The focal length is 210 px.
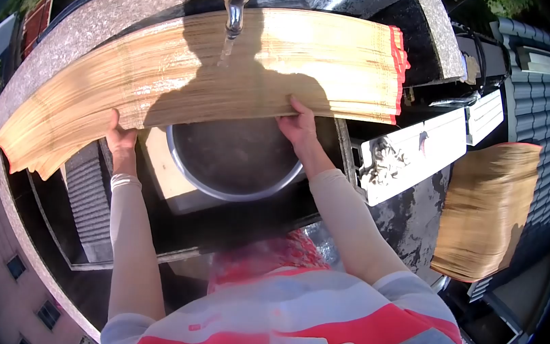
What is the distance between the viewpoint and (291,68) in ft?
1.380

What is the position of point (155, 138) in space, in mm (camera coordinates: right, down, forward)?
(-363, -98, 557)

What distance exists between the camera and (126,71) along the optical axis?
339 mm

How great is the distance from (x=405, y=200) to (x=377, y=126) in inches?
29.58

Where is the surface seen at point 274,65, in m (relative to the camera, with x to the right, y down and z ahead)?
(0.000, -0.227, 0.410)

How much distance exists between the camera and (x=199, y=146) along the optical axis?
513 millimetres

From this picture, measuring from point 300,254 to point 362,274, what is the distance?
0.311 meters

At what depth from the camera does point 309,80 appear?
43.8cm

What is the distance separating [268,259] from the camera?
0.501 meters

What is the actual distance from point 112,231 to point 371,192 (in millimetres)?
768

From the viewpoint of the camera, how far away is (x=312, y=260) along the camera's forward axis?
0.535 metres

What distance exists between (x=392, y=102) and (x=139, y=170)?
0.764 metres

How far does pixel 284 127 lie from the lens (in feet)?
1.550

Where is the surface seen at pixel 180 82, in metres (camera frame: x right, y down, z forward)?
(-0.205, -0.194, 0.393)

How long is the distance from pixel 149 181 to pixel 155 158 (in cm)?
8.1

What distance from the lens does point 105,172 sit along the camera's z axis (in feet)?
1.547

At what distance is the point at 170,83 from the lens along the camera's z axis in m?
0.387

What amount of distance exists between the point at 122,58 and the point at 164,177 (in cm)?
38.5
